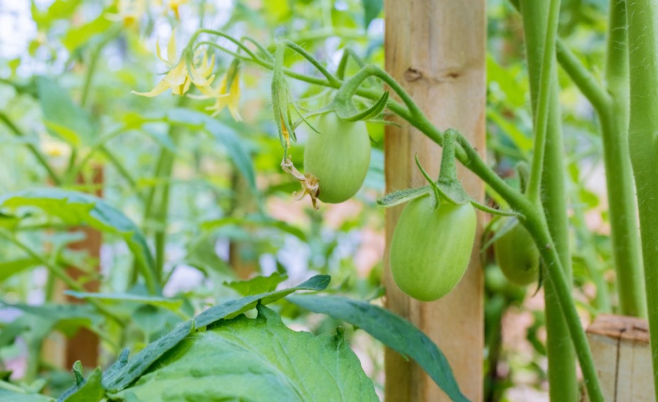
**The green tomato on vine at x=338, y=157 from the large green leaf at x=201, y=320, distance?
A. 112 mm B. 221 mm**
A. 112 mm

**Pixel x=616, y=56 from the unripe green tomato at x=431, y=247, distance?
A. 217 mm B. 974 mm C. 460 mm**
A. 217 mm

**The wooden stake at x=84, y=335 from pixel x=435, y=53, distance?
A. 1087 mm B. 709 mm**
B. 709 mm

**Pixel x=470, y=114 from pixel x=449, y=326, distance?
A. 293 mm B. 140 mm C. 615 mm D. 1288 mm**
B. 140 mm

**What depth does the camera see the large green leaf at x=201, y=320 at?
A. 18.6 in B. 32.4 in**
A. 18.6 in

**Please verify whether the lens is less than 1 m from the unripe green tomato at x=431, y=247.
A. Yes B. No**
A. Yes

